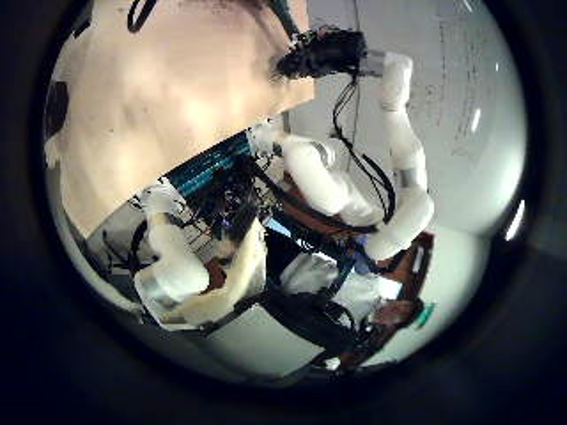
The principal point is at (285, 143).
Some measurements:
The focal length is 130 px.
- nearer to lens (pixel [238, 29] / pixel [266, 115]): pixel [238, 29]
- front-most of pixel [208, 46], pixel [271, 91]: pixel [208, 46]
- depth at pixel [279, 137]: 0.473 meters
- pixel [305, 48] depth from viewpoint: 0.336 meters
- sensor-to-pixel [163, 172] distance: 0.279 meters
